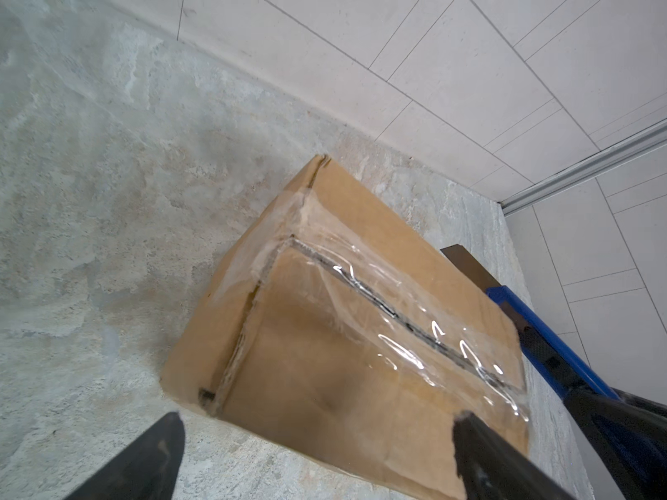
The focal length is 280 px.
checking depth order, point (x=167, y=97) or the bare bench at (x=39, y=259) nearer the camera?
The bare bench at (x=39, y=259).

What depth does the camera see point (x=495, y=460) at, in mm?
71 millimeters.

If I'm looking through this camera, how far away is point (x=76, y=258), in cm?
19.7 centimeters.

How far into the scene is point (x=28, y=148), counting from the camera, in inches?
8.0 inches.

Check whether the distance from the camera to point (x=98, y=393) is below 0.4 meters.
Yes.

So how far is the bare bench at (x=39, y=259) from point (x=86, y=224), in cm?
3.7 centimeters.

